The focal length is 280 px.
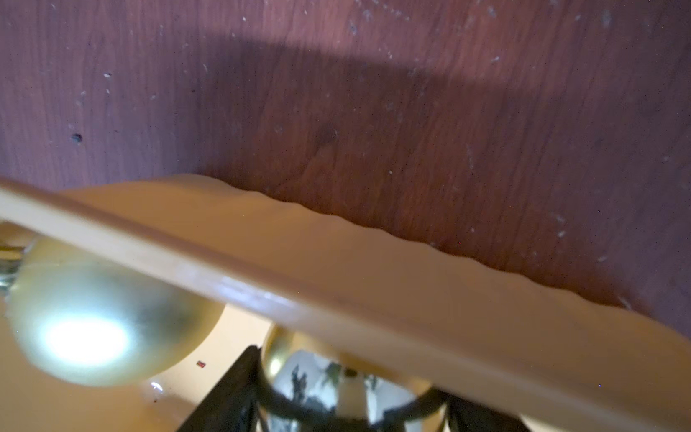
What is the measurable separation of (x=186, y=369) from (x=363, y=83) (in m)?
0.15

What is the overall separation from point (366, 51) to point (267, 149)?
0.05 m

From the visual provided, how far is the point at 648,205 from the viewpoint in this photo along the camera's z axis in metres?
0.08

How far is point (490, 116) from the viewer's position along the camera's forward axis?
84mm

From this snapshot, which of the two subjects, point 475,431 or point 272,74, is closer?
point 475,431

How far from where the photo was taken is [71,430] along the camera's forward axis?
131 mm

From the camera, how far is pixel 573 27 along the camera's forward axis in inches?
2.88

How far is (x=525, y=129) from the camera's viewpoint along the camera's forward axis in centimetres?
8.3

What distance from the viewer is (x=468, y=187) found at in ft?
0.30

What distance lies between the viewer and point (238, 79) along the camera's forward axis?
9.7 cm

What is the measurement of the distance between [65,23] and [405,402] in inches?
6.44

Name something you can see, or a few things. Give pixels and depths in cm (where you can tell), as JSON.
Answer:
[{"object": "gold ball", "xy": [95, 316], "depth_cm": 7.3}, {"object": "mirror ball", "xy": [313, 389]}, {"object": "tray", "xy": [270, 299]}]

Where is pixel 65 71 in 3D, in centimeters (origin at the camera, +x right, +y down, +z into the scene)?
(-10.8, -5.2, 10.9)

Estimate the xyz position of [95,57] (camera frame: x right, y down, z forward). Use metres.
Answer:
(-0.093, -0.055, 0.105)

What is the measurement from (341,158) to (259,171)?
32 millimetres

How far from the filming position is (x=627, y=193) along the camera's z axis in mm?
83

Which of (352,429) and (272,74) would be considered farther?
(272,74)
